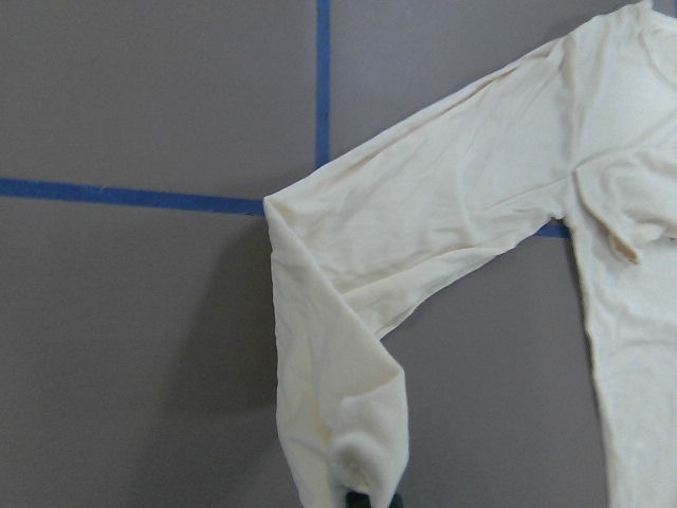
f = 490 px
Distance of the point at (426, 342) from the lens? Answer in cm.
About 34.0cm
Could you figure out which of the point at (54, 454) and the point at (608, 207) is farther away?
The point at (608, 207)
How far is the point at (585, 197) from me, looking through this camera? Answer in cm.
About 41.5cm
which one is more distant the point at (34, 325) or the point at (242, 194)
The point at (242, 194)
